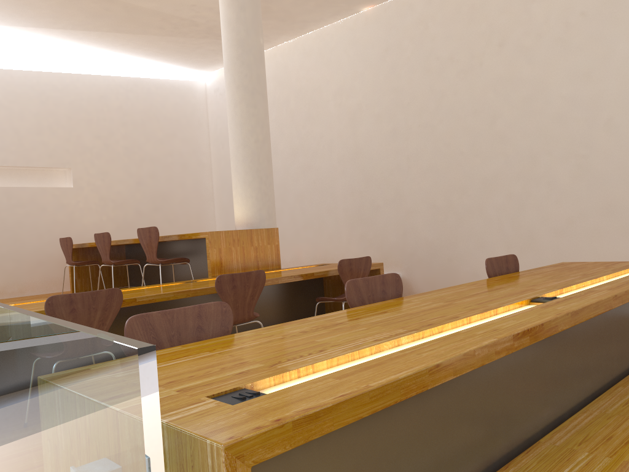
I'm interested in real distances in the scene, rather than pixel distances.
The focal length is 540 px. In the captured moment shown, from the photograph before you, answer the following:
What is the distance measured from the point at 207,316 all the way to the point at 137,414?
43.6 inches

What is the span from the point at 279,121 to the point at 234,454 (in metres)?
7.10

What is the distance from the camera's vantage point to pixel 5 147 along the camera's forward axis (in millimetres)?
6791

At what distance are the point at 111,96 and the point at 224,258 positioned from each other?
14.4 ft

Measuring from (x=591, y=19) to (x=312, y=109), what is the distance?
3.46 meters

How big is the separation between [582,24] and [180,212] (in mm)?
5945

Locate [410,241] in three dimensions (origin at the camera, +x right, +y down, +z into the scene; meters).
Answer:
(1.08, 0.06, 6.13)

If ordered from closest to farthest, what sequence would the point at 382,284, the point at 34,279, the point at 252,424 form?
the point at 252,424, the point at 382,284, the point at 34,279

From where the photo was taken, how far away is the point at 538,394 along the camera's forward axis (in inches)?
60.9

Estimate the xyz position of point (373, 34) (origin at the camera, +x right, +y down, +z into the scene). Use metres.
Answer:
(0.69, -2.35, 6.35)

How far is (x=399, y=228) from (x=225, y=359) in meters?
5.03

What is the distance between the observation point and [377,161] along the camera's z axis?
21.0 ft

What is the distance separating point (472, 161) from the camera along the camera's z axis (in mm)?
5535

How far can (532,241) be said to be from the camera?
5.13m

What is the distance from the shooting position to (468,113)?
5.53 metres

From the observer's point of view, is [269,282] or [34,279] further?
[34,279]

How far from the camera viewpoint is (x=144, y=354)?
76cm

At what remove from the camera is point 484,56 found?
5.38 meters

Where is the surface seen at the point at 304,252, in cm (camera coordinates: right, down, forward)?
(-13, 22, 739)

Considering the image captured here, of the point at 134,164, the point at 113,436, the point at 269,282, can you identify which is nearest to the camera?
the point at 113,436

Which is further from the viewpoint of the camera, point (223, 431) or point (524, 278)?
point (524, 278)

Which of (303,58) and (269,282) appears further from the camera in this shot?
(303,58)

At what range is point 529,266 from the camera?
5163 millimetres
